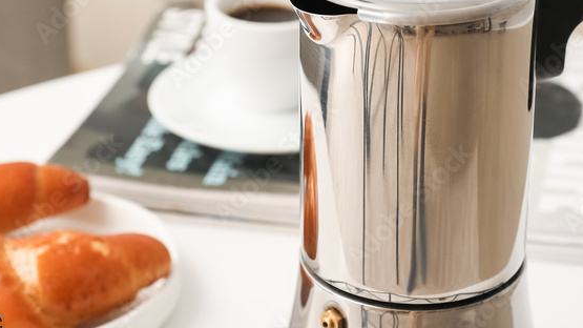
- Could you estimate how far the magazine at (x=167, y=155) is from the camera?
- About 87.5 centimeters.
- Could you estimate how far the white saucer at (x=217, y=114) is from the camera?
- About 89.3 centimeters.
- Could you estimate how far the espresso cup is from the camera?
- About 86.7 centimeters.
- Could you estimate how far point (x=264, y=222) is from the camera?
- About 84.4 centimeters.
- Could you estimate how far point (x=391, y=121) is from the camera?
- About 62.6 centimeters.
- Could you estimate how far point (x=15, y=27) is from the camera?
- About 141.9 centimeters.
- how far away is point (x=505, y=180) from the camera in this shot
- About 64.4 centimeters.
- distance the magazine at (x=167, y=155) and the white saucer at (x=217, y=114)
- About 3.7 centimeters.
